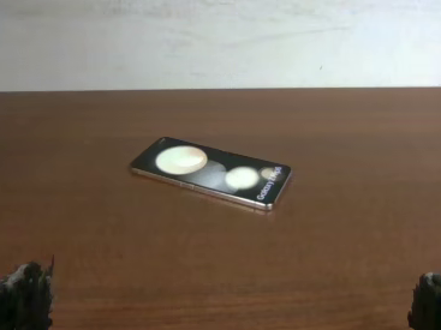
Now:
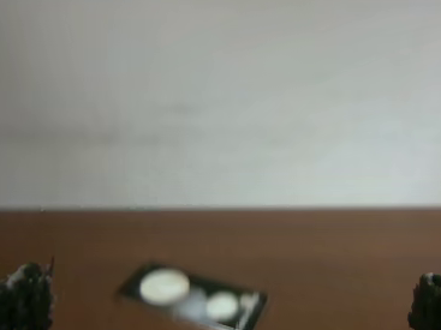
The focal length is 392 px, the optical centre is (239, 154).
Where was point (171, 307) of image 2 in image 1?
[188, 177]
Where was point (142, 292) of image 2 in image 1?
[158, 162]
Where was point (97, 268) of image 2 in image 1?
[111, 144]
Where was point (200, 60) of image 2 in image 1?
out of view
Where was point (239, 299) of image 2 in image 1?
[260, 171]
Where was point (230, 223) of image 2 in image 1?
[249, 103]
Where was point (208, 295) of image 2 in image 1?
[227, 167]
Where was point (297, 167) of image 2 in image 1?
[323, 42]
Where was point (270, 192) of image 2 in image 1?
[293, 71]
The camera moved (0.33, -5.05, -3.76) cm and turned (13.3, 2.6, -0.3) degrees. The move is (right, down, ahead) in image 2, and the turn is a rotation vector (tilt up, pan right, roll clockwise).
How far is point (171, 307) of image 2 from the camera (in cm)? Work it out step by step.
Same point in image 1: (188, 177)
Lens distortion: small
Without the rotation = (188, 177) rotated by (-13.3, -2.6, 0.3) degrees = (167, 271)
Parallax in y = 271 - 307 = -36 px
Pixels from centre = 271 - 154 = 117 px
Depth = (focal length * move down - pixels from centre * move ahead) / parallax = (392 * (-5.05) - 117 * (-3.76)) / (-36) = (-1979.6 - (-439.92)) / (-36) = -1539.68 / (-36) = 42.8 cm
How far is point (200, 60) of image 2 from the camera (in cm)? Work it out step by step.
Same point in image 1: out of view, so can't triangulate
Depth: about 58.4 cm
